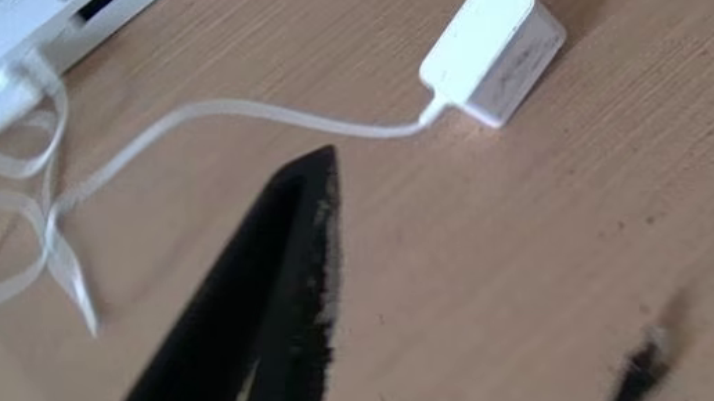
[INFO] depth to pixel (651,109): 39.7 centimeters
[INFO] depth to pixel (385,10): 46.8 centimeters
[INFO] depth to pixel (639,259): 36.7 centimeters
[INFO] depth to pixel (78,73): 50.9 centimeters
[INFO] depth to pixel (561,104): 41.2 centimeters
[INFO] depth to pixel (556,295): 37.2 centimeters
